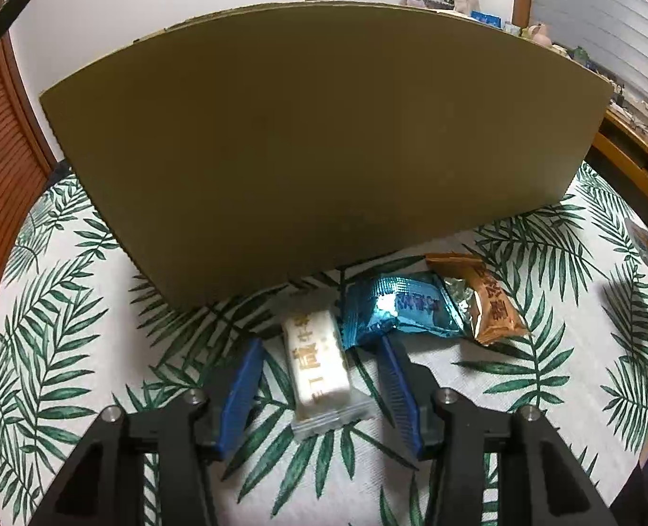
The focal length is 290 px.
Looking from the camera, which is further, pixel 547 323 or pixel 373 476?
pixel 547 323

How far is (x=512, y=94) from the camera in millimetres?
89

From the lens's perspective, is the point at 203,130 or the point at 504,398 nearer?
the point at 203,130

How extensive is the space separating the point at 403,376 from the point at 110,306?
0.534 feet

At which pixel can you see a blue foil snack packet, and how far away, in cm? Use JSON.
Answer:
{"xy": [396, 311], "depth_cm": 11.8}

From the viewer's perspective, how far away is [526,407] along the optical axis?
0.211ft

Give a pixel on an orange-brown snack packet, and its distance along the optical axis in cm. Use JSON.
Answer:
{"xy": [486, 302], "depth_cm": 12.0}

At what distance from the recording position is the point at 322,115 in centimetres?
8.0

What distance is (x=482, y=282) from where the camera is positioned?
12.6cm

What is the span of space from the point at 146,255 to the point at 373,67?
4.15 inches

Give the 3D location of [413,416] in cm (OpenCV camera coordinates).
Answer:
(2.6, 4.4, 7.2)

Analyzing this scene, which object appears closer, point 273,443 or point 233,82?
point 233,82

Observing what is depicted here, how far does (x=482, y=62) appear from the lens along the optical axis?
0.07 m

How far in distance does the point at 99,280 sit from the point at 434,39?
21.8cm

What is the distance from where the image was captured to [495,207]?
0.524 ft

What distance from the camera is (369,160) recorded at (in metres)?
0.10

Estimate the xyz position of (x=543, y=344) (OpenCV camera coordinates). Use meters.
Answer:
(0.120, 0.044, 0.121)

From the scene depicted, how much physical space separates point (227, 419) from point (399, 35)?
0.12 metres

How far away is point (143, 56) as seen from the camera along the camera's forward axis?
0.05 m
